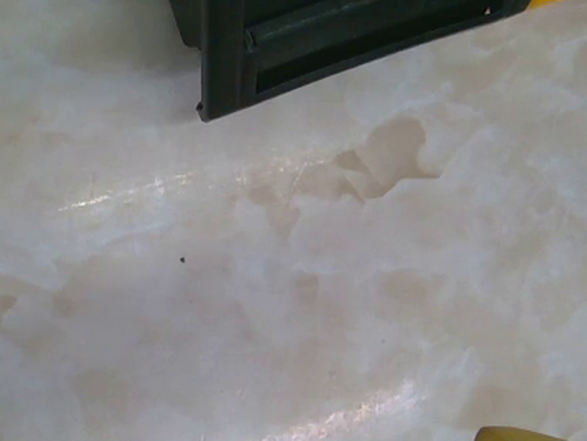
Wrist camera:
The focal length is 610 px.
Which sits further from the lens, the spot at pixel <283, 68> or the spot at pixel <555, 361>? The spot at pixel <555, 361>.
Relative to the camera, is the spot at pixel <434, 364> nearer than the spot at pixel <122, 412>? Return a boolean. False
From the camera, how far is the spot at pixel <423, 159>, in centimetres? 24.4 cm.
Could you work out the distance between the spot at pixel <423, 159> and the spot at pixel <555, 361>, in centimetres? 11.3 cm.
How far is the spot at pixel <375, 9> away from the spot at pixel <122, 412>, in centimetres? 15.3 cm.
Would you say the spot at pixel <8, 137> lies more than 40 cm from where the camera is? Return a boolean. False
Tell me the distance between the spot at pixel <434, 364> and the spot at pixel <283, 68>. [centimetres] 14.0 cm.
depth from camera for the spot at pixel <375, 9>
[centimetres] 18.3 cm.
